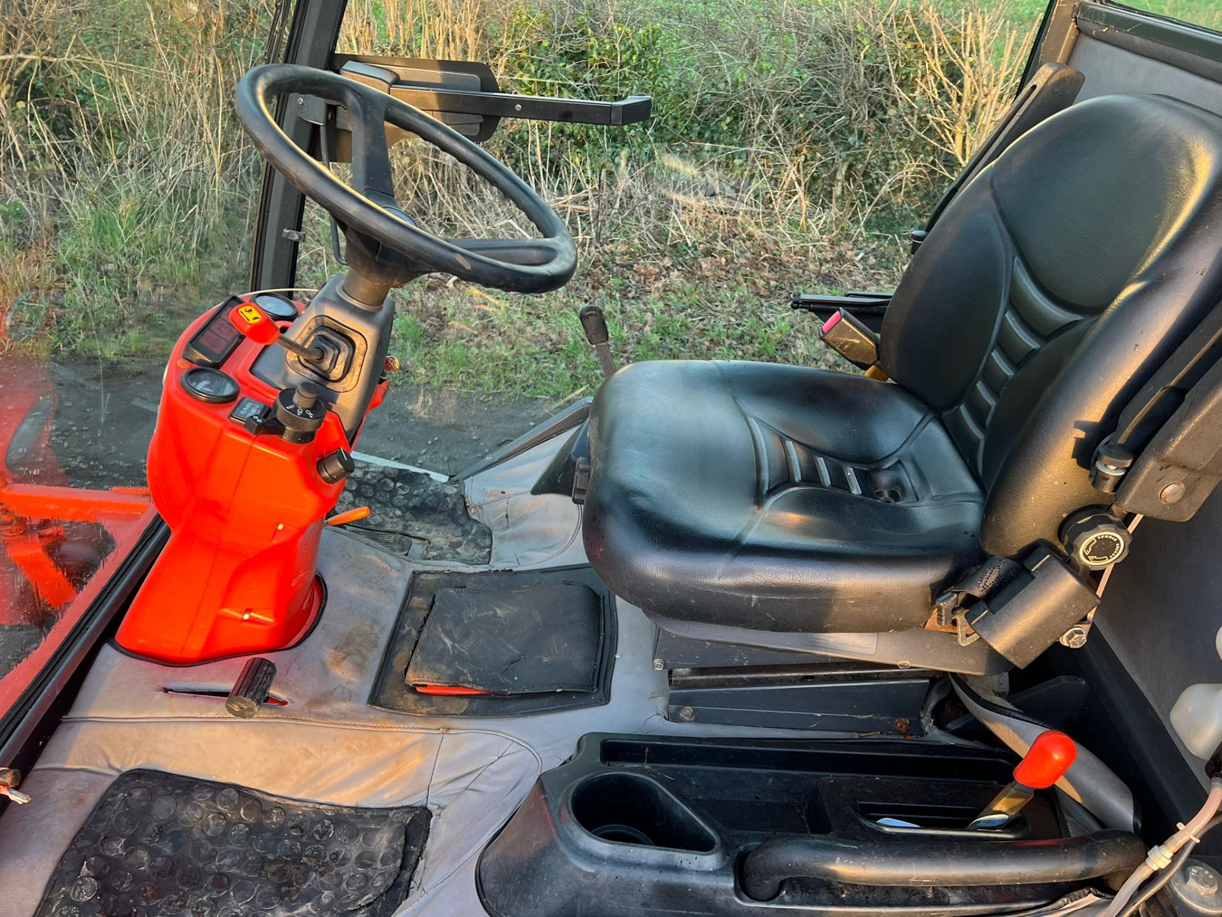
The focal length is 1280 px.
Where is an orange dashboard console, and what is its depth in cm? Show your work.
Pixel: (249, 474)
Opposite edges: (187, 664), (337, 279)
Size in the image = √((337 − 187)² + (664 − 279)²) = 413 px
Physical size ≈ 38.5 cm
Depth = focal length × physical size ÷ size in the image = 1280 × 38.5 ÷ 413 = 119.3 cm
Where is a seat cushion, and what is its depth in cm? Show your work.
Pixel: (775, 497)
Opposite edges: (592, 471), (977, 530)
Size in the image = √((977 − 592)² + (530 − 471)²) = 389 px
Physical size ≈ 35.4 cm
Depth = focal length × physical size ÷ size in the image = 1280 × 35.4 ÷ 389 = 116.5 cm
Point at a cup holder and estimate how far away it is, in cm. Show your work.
Pixel: (638, 814)
Opposite edges: (573, 793), (716, 840)
Size in the image = √((716 − 573)² + (840 − 793)²) = 151 px
Physical size ≈ 13.8 cm
Depth = focal length × physical size ÷ size in the image = 1280 × 13.8 ÷ 151 = 117.0 cm
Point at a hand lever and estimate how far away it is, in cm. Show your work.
Pixel: (1029, 778)
Opposite edges: (983, 829), (1068, 736)
Size in the image = √((1068 − 983)² + (829 − 736)²) = 126 px
Physical size ≈ 10.5 cm
Depth = focal length × physical size ÷ size in the image = 1280 × 10.5 ÷ 126 = 106.7 cm
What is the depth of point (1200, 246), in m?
0.993
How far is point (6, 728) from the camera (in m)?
1.151
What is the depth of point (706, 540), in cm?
110.0
